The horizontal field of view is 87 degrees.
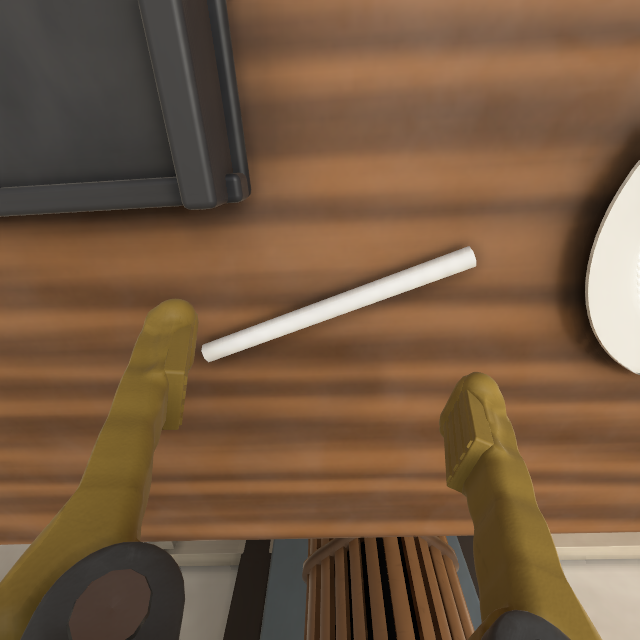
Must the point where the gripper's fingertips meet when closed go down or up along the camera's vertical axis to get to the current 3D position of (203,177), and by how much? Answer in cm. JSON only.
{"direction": "up", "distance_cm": 7.2}

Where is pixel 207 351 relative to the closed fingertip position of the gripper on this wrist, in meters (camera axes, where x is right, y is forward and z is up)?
(-0.069, 0.065, 0.000)

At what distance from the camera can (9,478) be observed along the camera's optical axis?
264mm

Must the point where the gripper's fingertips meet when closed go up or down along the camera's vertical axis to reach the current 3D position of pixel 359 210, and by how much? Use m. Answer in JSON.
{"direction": "up", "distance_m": 0.075}

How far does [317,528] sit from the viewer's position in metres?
0.284

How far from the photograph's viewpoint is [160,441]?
9.64 inches

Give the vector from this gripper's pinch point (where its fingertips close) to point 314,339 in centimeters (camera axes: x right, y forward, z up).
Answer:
(-0.6, 7.2, 0.6)

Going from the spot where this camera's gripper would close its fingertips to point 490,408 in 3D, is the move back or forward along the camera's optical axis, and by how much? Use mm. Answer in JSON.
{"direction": "back", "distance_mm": 18}

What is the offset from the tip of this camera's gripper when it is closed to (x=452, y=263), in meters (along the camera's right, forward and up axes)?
(0.066, 0.039, 0.048)

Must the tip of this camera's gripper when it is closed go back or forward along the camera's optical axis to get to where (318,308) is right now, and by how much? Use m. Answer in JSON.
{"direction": "forward", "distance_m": 0.052}

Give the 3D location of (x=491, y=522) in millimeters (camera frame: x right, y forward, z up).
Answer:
(42, 82, -49)

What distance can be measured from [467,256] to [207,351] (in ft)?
0.503

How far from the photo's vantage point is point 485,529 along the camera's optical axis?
0.084 meters

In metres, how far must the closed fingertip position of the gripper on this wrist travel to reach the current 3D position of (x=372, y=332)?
0.076

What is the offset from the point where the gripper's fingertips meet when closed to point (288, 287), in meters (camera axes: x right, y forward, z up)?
(-0.021, 0.058, 0.037)

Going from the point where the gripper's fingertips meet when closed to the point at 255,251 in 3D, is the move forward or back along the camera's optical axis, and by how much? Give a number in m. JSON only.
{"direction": "forward", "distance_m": 0.050}

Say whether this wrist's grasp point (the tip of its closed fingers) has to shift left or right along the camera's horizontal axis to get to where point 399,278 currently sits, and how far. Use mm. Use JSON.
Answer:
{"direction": "right", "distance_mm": 40}

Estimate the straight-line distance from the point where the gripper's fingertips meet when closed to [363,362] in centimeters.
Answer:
8.3
